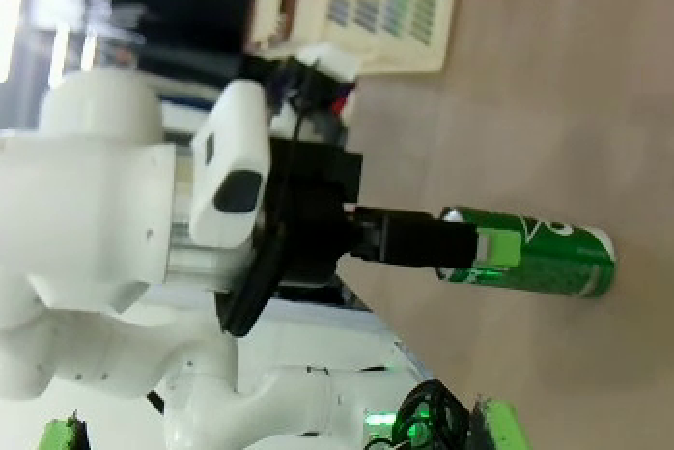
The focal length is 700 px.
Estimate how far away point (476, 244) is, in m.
0.412
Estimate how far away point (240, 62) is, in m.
2.063
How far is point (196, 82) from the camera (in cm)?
208.5
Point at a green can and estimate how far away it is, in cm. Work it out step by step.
Pixel: (528, 253)
Opposite edges: (523, 289), (531, 219)
Apparent span = sqrt((531 - 523)**2 + (289 - 219)**2) = 70 px
Physical span ~ 4.6 cm
Distance from the camera = focal length * physical span / apparent span = 700 * 4.6 / 70 = 46.0 cm
